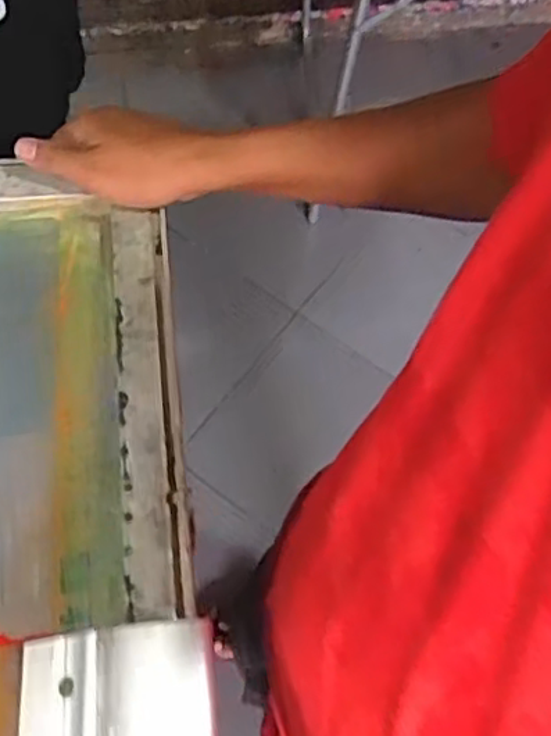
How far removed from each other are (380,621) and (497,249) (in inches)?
6.08

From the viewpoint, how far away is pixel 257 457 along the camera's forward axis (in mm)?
1601

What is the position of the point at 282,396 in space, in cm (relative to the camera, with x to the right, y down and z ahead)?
(1.2, 5.3, 162.7)

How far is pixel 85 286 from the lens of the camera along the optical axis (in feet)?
1.74

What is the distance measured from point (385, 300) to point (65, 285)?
117.0cm

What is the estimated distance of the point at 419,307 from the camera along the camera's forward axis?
165.8 cm

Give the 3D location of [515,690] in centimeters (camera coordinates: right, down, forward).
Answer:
(7.9, 10.6, 29.0)

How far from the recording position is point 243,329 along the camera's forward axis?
5.247ft

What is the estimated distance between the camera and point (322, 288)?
5.309 ft

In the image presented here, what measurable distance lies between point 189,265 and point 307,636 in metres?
1.21

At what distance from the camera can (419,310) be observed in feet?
5.42

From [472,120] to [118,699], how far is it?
0.38 m

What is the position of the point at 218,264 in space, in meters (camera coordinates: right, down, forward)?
(-0.110, -0.200, 1.559)

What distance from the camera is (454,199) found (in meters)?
0.52

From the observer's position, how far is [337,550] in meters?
0.37

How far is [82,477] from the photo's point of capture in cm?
46.6

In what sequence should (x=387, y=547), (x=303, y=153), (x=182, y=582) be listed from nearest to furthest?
(x=387, y=547), (x=182, y=582), (x=303, y=153)

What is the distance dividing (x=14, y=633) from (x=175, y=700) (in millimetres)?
103

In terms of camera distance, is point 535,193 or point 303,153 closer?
point 535,193

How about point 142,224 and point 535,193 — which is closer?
point 535,193

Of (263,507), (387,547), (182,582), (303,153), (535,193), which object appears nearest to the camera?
(535,193)

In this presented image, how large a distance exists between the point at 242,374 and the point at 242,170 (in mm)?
1100

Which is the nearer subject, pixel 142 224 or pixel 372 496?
pixel 372 496
